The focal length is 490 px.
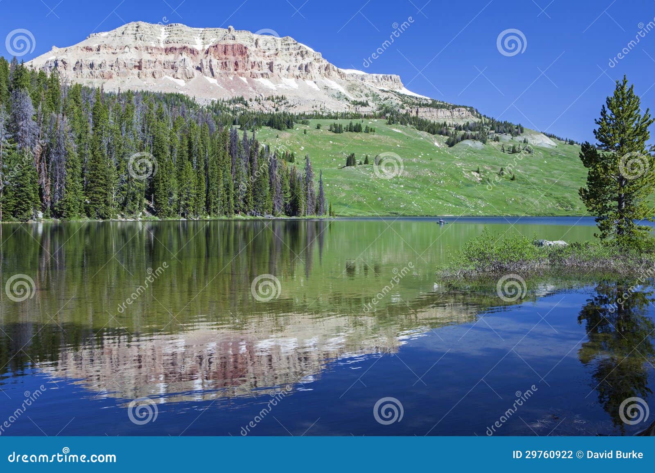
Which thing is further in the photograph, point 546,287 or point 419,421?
point 546,287

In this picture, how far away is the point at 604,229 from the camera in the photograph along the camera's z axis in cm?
4350

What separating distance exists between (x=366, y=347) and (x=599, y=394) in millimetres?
8074

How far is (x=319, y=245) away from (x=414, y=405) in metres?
57.3

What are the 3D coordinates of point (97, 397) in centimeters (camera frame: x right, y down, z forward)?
(-638, 445, 1366)

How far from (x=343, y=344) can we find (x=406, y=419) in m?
7.20

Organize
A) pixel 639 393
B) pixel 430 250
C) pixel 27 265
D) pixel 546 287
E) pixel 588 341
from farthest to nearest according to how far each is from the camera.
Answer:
1. pixel 430 250
2. pixel 27 265
3. pixel 546 287
4. pixel 588 341
5. pixel 639 393

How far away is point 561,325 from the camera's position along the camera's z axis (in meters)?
23.3

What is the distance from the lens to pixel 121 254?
167ft

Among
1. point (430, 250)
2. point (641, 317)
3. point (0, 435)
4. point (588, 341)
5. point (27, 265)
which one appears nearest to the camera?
point (0, 435)

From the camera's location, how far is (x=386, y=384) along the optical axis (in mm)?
14977

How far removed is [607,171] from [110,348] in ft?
132

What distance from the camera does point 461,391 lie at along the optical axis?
14500mm

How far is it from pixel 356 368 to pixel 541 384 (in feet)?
19.0

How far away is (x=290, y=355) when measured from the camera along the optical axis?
708 inches

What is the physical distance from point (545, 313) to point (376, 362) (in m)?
13.0

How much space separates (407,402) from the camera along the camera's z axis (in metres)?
13.6

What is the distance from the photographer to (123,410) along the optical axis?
12766mm

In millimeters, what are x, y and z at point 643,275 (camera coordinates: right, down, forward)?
(24791, 3049, 38688)

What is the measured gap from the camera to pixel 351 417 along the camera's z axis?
12.5 m

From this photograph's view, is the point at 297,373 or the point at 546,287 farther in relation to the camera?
the point at 546,287

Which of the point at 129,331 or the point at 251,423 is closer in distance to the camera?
the point at 251,423

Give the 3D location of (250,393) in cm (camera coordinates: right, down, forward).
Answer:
(-220, 449, 1405)
